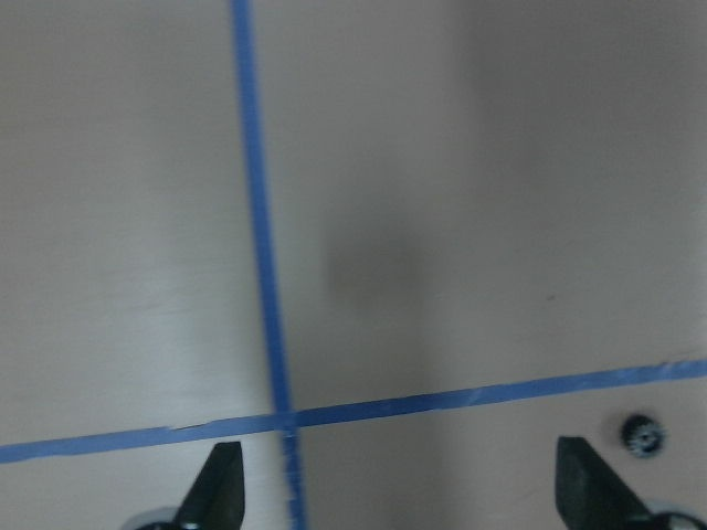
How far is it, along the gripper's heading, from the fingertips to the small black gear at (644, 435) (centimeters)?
12.4 cm
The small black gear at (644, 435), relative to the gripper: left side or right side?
right
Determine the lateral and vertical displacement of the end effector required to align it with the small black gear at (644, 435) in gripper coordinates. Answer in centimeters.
14.9 cm right, then 5.2 cm down
